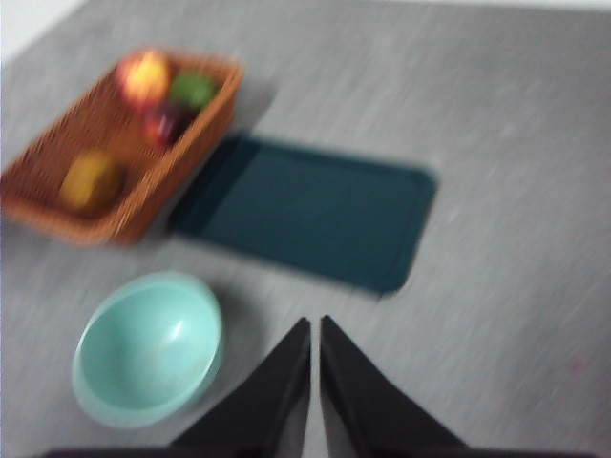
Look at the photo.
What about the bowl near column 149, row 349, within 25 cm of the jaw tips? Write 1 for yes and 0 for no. 0
